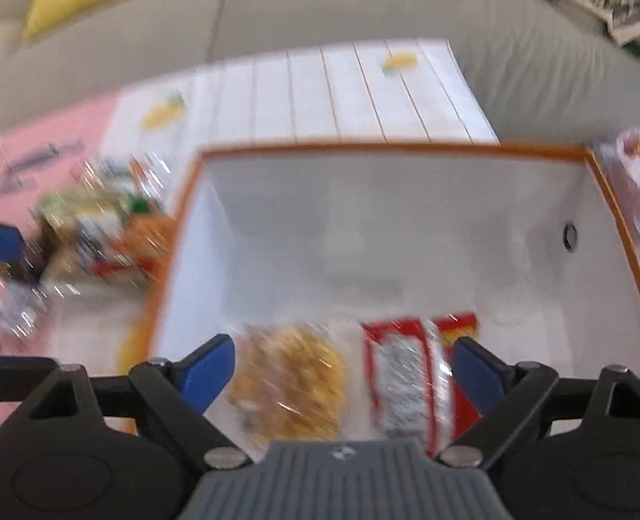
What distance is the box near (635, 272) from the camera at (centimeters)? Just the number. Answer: 19.8
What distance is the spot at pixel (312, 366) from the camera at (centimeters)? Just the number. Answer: 26.7
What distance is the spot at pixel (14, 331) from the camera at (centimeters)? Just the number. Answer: 31.9
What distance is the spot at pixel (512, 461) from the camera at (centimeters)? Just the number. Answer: 5.2
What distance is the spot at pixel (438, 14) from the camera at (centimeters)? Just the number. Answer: 57.0
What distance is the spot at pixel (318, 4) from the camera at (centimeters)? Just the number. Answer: 60.8
